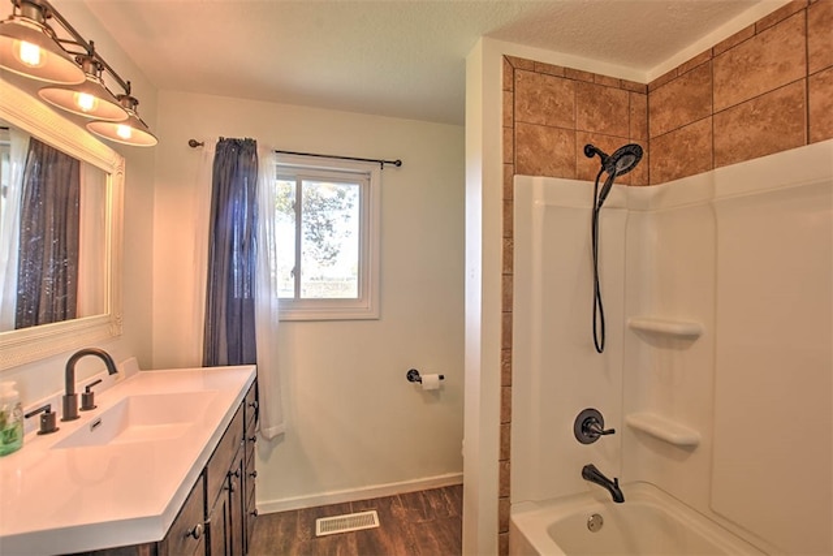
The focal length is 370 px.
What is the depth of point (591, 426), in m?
1.60
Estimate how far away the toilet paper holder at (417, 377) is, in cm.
238.1
